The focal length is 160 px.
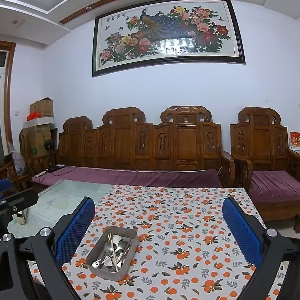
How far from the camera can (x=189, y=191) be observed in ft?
2.915

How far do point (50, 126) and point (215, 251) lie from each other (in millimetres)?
2595

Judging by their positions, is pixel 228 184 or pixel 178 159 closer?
pixel 228 184

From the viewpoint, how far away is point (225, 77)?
54.52 inches

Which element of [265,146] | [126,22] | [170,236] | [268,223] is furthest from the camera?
[126,22]

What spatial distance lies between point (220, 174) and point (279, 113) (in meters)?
1.000

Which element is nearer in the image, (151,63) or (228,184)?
(228,184)

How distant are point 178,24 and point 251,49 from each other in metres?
0.860

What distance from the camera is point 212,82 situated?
4.708 feet

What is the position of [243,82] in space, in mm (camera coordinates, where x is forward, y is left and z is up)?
(1333, -967, 718)

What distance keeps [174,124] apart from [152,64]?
2.373ft

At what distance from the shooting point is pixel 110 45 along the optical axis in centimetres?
162.7

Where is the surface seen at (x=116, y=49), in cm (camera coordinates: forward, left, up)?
(162.3, 42.4, 122.8)

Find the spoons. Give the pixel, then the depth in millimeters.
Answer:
[115, 244], 482 millimeters

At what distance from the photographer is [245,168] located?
3.265 ft

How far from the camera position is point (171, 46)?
4.772 ft

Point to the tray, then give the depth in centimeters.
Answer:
(108,274), 33.3 centimeters

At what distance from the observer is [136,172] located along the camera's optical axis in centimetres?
157.0

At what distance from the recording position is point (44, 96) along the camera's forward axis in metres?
2.098
